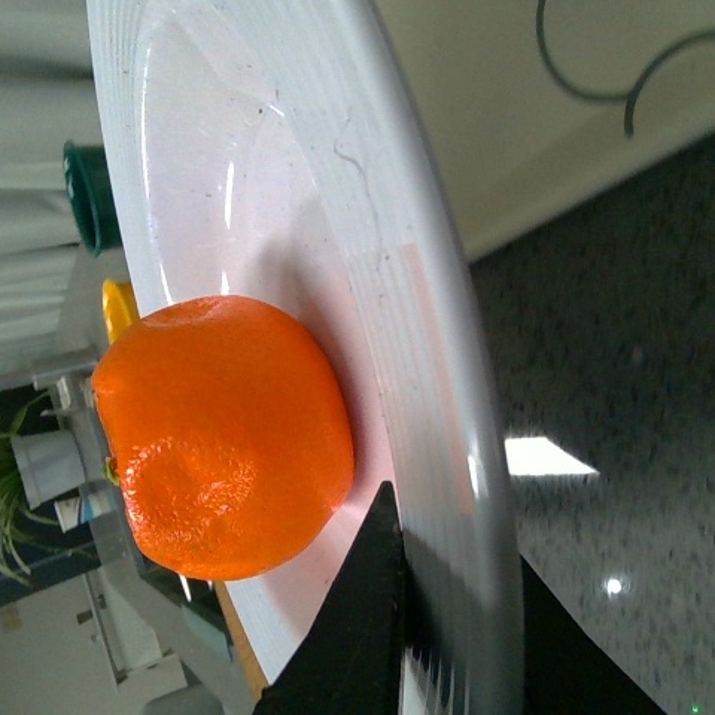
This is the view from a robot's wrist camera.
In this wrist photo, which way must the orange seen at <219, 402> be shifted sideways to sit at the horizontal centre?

Right.

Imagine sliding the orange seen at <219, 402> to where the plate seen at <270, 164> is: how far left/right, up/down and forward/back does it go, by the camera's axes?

Right 0.008 m, up 0.062 m and forward 0.023 m.

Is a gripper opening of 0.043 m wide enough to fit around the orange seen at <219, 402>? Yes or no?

No.

